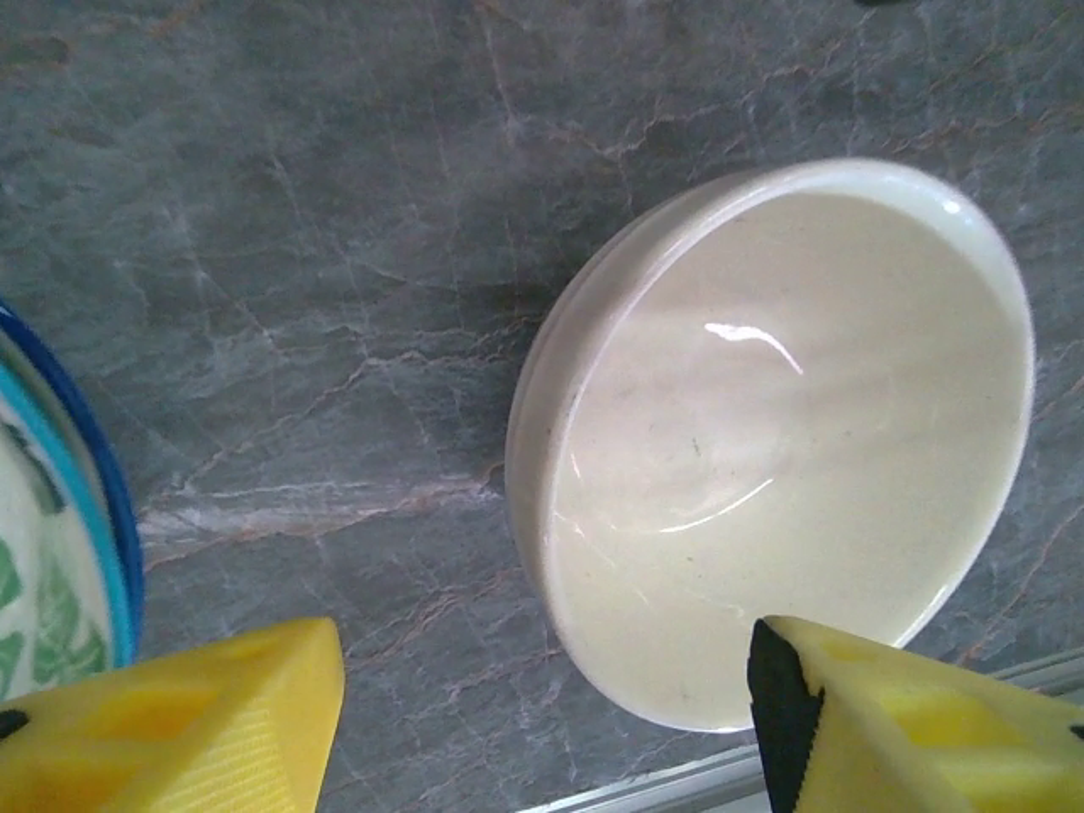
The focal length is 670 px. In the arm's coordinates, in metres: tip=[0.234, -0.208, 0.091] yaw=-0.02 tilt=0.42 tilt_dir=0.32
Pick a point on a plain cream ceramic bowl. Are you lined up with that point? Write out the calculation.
Plain cream ceramic bowl: at (773, 405)
Going straight down, the gripper lands at: (417, 459)
Gap right in the image ≈ 0.092 m
Gap up in the image ≈ 0.006 m
Image right, in the arm's axes = (cos(yaw), sin(yaw)) = (cos(-0.02), sin(-0.02)) = (1.000, -0.020)
Image up, in the arm's axes = (-sin(yaw), cos(yaw)) = (0.020, 1.000)
Move = gap right · image right + gap up · image up = 0.092 · (1.000, -0.020) + 0.006 · (0.020, 1.000) = (0.092, 0.004) m
Target = tip + move = (0.234, -0.208) + (0.092, 0.004) = (0.326, -0.204) m
Length of the move = √(0.092² + 0.004²) = 0.092 m
Lined up (within 0.02 m)? 0.092 ≥ 0.02, so no
